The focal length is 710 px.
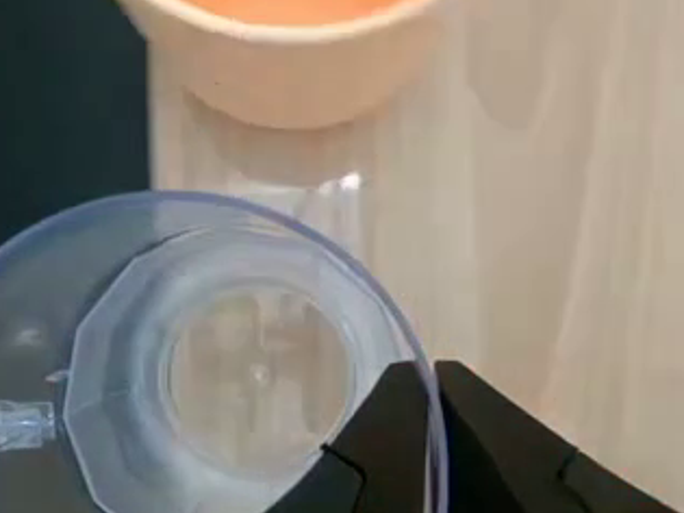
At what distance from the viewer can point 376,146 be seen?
0.21 metres

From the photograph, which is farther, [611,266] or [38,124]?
[38,124]

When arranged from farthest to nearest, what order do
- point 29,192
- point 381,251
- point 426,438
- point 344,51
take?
1. point 29,192
2. point 381,251
3. point 344,51
4. point 426,438

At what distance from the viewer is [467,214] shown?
21.3cm

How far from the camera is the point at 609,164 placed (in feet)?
0.71

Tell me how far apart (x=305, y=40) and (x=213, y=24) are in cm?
1.5

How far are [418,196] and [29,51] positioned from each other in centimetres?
14.5

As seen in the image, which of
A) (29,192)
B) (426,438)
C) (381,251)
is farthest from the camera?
(29,192)

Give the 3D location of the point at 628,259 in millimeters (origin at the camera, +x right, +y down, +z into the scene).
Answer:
(89, 1, 217)

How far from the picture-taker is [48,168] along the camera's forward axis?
0.24 m

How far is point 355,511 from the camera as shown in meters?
0.06

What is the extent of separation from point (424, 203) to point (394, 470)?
0.486ft

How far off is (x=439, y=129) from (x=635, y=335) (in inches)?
3.44

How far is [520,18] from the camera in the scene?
21.6cm

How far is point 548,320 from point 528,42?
0.09 meters

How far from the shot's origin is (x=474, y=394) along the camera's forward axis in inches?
3.60

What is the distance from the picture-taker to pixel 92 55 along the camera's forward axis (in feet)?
0.81

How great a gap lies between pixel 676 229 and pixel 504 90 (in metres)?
0.07

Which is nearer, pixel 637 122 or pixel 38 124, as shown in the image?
pixel 637 122

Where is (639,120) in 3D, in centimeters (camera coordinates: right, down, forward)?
(9.3, -4.2, 21.9)

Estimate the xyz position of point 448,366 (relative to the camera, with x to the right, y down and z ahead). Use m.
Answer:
(0.016, 0.016, 0.104)

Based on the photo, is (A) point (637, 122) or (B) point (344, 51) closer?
(B) point (344, 51)

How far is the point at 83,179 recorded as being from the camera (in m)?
0.25
